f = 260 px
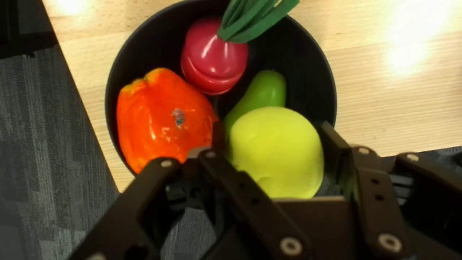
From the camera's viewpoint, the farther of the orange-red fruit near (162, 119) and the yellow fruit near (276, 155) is the orange-red fruit.
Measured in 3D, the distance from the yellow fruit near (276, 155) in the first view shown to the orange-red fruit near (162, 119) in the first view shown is 3.3 inches.
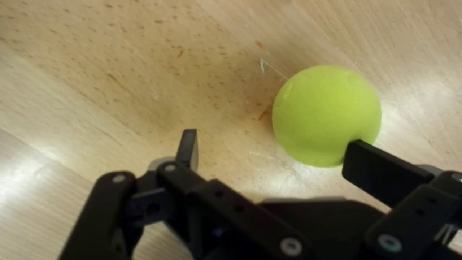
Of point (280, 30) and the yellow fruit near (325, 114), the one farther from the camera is point (280, 30).
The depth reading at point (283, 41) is 6.9 inches.
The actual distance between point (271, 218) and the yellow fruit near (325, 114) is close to 3.4 inches.
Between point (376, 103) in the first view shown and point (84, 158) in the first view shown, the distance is 46.6 inches.
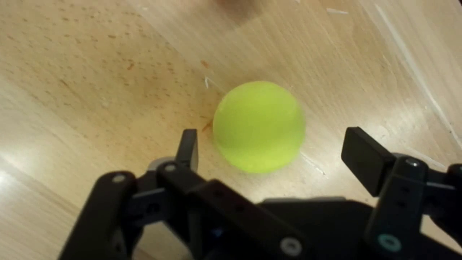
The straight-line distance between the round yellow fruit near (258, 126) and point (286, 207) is 3.4 inches.
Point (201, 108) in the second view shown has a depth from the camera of 6.9 inches.
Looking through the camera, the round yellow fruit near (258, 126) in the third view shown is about 6.7 inches away.
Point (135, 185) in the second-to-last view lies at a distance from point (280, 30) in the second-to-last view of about 5.2 inches.
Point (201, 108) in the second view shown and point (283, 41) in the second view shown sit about 2.8 inches from each other.
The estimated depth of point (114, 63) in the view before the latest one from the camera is 6.5 inches.
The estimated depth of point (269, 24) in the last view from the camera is 8.0 inches.
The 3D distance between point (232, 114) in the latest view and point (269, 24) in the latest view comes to 3.2 inches.
